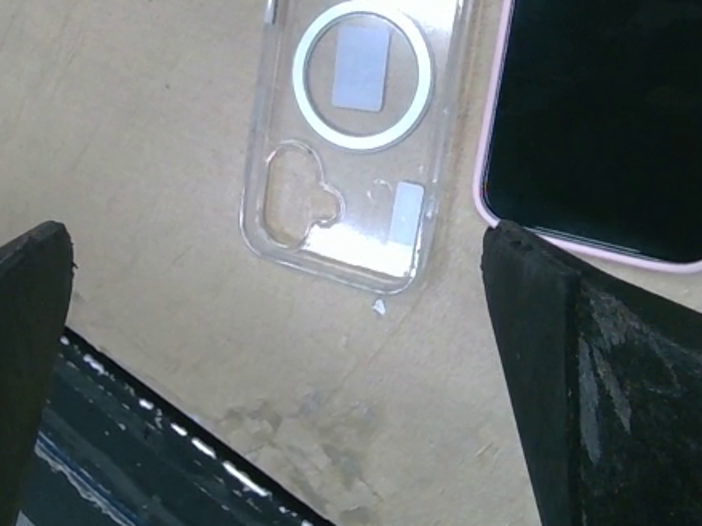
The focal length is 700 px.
> Where does the pink-edged phone at (656, 10) sit, left or right, with respect to the gripper? Reply in plain English.
Right, no doubt.
